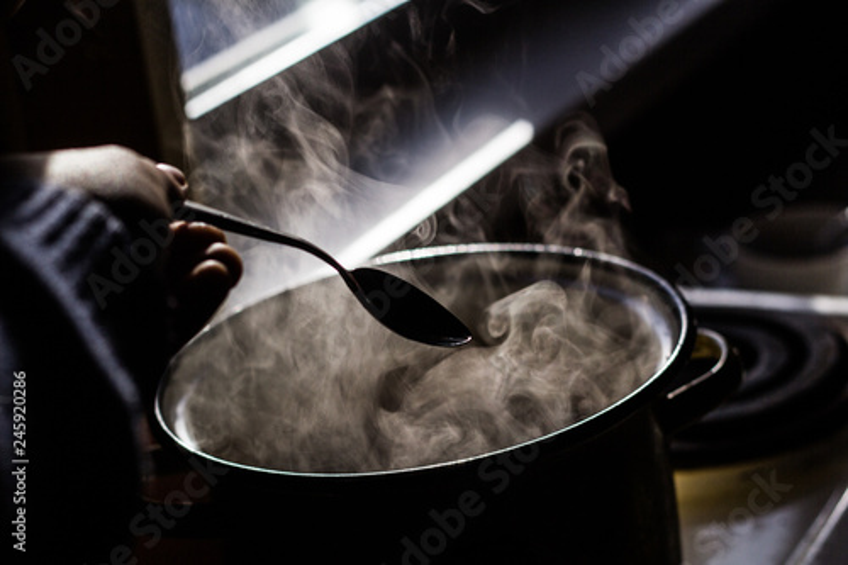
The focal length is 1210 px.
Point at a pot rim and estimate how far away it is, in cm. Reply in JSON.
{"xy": [572, 431], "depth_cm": 47.9}
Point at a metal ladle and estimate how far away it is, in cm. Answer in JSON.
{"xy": [362, 282], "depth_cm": 61.5}
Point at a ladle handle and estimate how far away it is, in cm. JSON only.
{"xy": [256, 233], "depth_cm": 56.7}
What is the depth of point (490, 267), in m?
0.664
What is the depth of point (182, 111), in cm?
81.3
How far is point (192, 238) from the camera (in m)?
0.561
